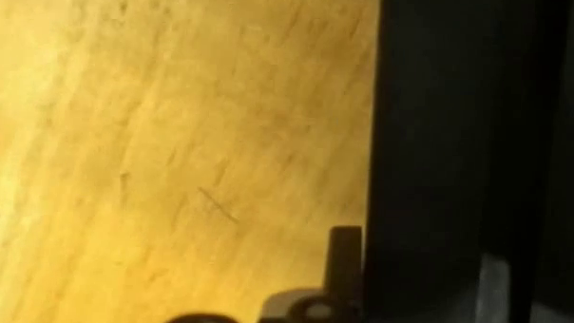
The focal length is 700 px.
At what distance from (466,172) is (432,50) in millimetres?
27

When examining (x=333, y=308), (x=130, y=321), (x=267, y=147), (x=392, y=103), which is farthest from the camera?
(x=130, y=321)

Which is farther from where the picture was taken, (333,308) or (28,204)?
(28,204)

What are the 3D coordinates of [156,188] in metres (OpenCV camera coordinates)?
(-0.041, 0.009, 0.230)

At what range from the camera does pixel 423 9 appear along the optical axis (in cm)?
13.6

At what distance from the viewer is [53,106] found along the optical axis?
0.723 feet

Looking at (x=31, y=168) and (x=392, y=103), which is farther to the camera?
(x=31, y=168)

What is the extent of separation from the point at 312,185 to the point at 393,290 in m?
0.076

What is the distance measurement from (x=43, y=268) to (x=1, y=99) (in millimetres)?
63

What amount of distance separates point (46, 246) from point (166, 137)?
0.062m

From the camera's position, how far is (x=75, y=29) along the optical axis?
0.208 meters

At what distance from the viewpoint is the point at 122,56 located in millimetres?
210

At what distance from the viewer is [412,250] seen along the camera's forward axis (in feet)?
0.491

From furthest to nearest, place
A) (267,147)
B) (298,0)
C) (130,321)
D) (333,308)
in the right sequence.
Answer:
(130,321) → (267,147) → (298,0) → (333,308)

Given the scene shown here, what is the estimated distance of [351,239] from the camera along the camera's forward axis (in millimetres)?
151

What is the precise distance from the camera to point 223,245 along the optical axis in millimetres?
239

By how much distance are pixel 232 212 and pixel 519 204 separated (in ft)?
0.350

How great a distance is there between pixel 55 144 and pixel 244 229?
0.210ft

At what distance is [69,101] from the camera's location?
219 mm

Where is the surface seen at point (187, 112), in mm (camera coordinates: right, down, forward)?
(-29, -15, 217)

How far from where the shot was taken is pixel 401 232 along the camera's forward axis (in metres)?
0.149

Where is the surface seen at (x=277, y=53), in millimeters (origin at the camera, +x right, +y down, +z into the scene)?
(-2, -31, 204)
